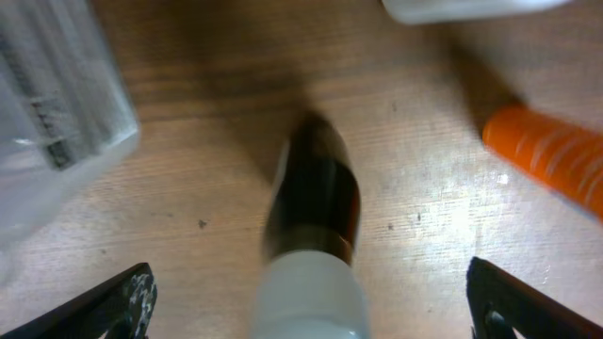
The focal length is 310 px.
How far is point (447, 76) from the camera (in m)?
0.150
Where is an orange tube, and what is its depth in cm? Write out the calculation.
Position in the image: (553, 149)
Opposite edges: (538, 181), (573, 125)
Span in the image = √((573 − 538)² + (181 − 125)²) = 66 px
Real span ≈ 2.5 cm
Distance = focal length × real span ÷ span in the image = 310 × 2.5 ÷ 66 = 11.7 cm
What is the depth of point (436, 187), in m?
0.175
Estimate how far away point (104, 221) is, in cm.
19.2
